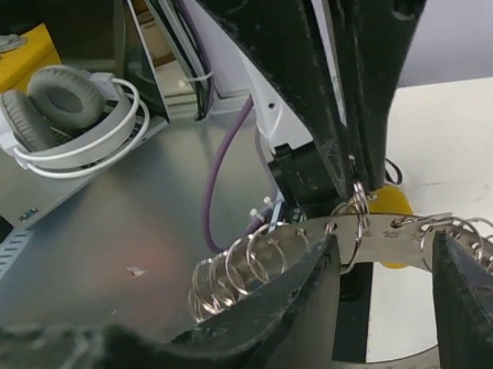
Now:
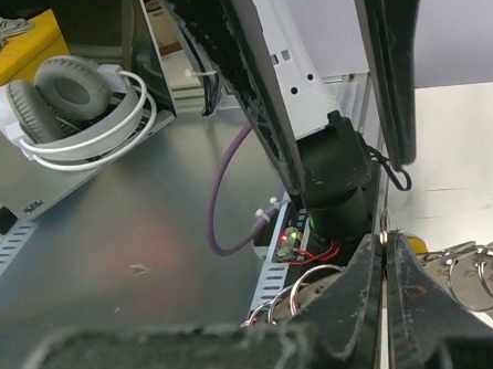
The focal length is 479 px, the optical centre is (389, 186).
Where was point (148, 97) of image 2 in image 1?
[141, 104]
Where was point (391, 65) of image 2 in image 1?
moved
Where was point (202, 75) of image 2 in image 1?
[194, 81]
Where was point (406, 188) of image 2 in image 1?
[397, 182]
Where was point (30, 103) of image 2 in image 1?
[23, 112]
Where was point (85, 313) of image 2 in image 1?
[83, 316]
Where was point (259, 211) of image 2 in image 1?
[253, 211]
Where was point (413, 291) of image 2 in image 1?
on the gripper
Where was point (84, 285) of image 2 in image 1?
[81, 289]
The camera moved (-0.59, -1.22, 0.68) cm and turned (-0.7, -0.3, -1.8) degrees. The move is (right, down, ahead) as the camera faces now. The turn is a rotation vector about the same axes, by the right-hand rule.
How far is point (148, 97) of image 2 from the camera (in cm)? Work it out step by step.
Match in image 1: (141, 104)
Lens distortion: small
With the camera's turn undone = (141, 104) rotated by (0.7, 0.3, 1.8) degrees = (146, 90)
Disparity in y = 90 - 97 = -7 px, too small to triangulate
Depth by eye: about 70.1 cm
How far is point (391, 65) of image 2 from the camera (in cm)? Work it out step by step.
Match in image 1: it moved, so can't triangulate
Depth by eye: about 12.7 cm
